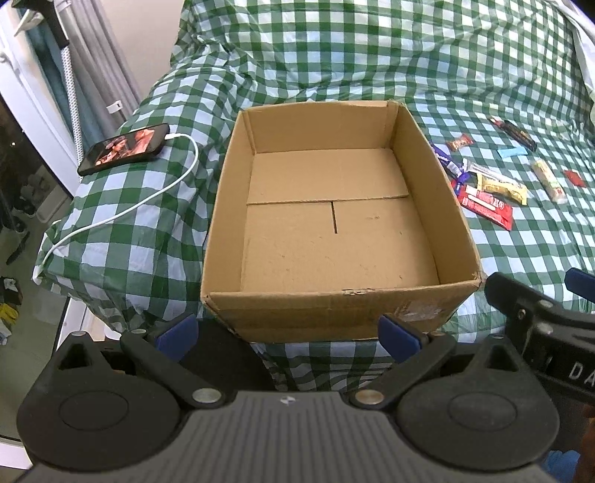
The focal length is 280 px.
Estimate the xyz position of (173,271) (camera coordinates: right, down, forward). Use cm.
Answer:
(-15.1, 3.0, 33.9)

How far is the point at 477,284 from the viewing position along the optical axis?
22.4 centimetres

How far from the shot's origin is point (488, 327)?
310 mm

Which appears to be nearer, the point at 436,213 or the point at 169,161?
the point at 436,213

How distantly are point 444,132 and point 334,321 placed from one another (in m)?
0.53

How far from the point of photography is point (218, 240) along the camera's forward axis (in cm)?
30.7

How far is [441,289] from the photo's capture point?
0.754 feet

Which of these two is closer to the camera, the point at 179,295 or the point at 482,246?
the point at 179,295

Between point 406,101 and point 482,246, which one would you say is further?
point 406,101

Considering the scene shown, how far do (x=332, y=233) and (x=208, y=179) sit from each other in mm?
232

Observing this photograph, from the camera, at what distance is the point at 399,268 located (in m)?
0.35

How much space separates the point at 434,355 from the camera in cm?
7.7

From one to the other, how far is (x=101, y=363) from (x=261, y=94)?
0.69 m

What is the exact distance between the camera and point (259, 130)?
0.47 m

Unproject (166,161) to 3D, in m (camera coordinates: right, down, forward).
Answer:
(-0.181, -0.128, 0.362)

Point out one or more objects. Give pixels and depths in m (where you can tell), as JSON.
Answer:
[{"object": "white charging cable", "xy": [149, 195]}, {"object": "phone", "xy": [125, 149], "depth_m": 0.346}]

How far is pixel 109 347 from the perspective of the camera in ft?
0.26

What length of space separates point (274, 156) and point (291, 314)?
13.07 inches
